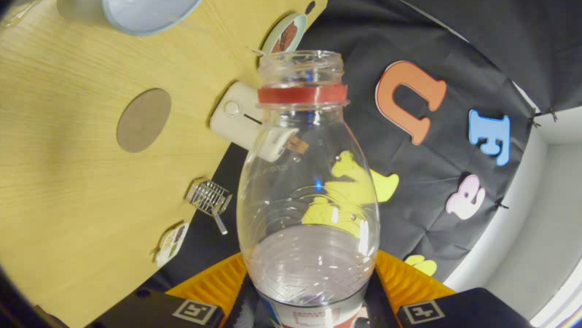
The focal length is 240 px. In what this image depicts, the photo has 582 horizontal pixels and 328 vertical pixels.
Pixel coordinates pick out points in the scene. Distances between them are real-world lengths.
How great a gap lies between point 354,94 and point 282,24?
471 mm

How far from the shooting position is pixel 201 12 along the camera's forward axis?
24.1cm

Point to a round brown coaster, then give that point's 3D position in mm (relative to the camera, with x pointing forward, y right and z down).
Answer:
[143, 119], at (282, -206, -67)

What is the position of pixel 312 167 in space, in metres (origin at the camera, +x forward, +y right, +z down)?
(0.084, 0.008, 0.001)

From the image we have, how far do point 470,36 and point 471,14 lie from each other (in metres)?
0.157

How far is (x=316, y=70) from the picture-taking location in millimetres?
79

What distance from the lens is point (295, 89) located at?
80 millimetres

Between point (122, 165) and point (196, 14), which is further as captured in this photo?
point (122, 165)

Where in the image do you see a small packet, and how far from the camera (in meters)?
(171, 243), 0.597 meters

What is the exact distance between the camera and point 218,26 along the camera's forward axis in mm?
299

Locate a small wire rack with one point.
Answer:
[208,197]

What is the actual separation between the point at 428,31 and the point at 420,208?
947mm

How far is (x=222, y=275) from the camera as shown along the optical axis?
10.6cm

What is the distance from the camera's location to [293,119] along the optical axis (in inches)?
3.36

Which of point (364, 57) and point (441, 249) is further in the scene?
point (441, 249)

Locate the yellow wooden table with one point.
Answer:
(57, 191)

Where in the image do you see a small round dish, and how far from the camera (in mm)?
[283, 35], 486 mm

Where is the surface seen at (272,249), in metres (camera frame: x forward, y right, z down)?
(0.089, -0.008, 0.039)

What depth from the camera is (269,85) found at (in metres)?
0.085

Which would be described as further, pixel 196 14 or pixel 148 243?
pixel 148 243

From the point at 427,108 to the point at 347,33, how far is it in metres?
0.500

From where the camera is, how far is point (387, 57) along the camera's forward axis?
2.692 feet

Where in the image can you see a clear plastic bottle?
(307, 205)
